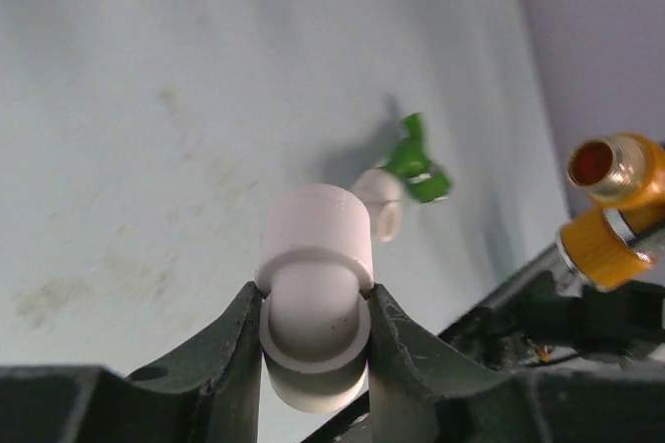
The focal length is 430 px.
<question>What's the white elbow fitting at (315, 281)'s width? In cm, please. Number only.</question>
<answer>2.9</answer>
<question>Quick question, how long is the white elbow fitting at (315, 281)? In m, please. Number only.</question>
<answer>0.070</answer>
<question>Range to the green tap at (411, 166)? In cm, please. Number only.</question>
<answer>40.3</answer>
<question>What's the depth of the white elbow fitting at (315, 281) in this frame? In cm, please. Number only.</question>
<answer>12.0</answer>
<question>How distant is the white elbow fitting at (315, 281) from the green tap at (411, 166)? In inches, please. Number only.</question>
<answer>12.0</answer>
